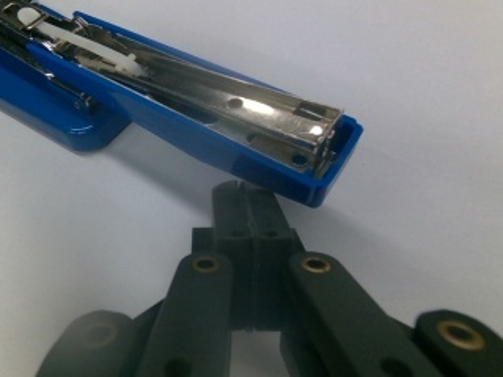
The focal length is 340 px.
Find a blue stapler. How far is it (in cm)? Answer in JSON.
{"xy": [73, 74], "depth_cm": 11.7}
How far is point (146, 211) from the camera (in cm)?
12.0
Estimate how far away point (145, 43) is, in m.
0.12
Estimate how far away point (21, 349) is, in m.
0.10
